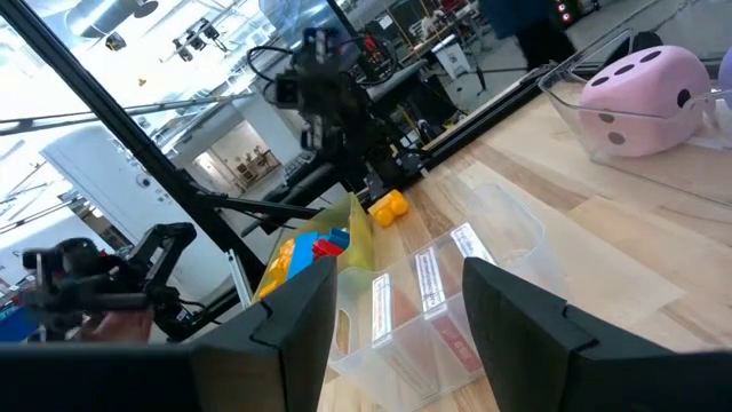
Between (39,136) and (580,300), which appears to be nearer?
(580,300)

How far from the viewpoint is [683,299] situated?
24.3cm

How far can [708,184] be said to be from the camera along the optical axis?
0.994 feet

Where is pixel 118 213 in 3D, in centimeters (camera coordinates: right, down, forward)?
(-272.0, 5.7, 406.9)

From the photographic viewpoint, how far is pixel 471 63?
4499 millimetres

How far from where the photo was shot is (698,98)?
0.340 metres

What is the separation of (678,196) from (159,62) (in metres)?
4.976

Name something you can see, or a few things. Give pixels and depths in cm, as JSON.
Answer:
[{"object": "card box", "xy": [430, 280], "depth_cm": 30.5}]

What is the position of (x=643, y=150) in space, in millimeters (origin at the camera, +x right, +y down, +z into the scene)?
(276, -58, 368)

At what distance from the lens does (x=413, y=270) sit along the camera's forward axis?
351 mm

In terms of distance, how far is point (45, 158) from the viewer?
3.797 m

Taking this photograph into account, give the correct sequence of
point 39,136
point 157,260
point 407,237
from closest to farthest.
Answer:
1. point 407,237
2. point 157,260
3. point 39,136

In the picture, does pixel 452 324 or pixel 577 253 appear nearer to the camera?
pixel 452 324

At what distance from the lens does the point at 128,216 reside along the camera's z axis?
412.5 cm

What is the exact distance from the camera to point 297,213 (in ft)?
2.512

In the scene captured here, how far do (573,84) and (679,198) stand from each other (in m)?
0.186

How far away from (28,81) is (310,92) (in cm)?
465.7

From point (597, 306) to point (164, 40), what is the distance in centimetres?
501.6
